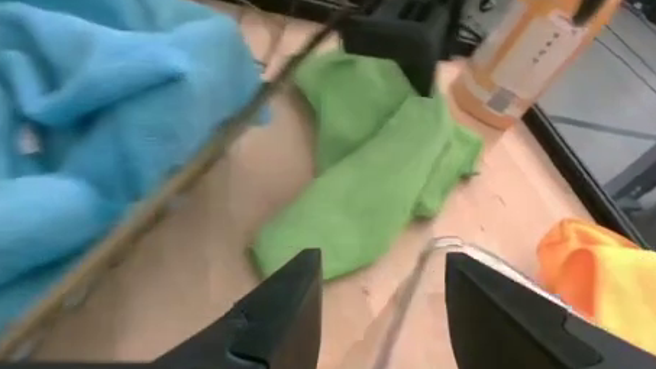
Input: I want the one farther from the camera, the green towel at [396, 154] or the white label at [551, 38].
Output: the white label
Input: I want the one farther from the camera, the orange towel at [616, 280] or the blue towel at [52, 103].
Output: the orange towel
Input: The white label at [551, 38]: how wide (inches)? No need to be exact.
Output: about 2 in
